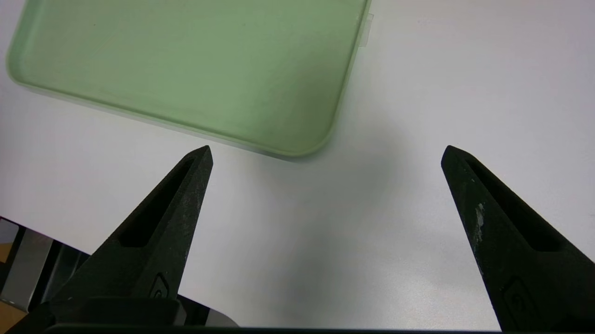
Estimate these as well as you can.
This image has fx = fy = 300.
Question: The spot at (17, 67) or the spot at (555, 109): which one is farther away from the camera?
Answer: The spot at (17, 67).

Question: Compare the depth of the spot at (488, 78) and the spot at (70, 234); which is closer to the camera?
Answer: The spot at (488, 78).

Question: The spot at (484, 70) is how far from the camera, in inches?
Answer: 9 in.

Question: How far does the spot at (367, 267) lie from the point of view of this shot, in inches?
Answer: 9 in.

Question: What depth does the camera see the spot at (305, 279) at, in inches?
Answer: 9 in.

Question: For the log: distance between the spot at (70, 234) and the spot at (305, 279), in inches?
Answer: 10 in.

